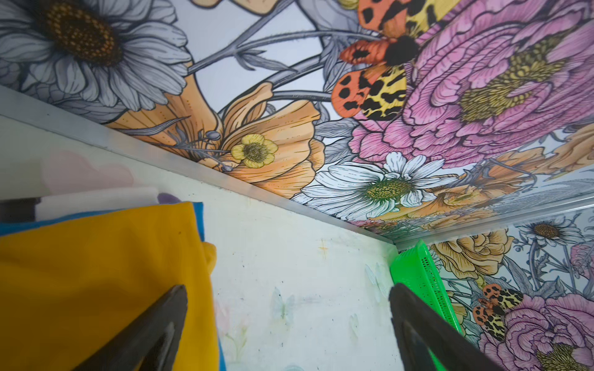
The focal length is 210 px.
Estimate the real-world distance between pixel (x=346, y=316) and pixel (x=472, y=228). 67.7 cm
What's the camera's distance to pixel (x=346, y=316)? 36.4 cm
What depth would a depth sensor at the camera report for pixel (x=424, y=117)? 24.8 cm
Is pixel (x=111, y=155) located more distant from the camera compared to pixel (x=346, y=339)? no
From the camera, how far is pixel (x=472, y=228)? 74.5 cm
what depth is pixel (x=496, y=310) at 66.8 cm
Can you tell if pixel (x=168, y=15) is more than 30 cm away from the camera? no
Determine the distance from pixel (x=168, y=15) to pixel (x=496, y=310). 104.0 cm
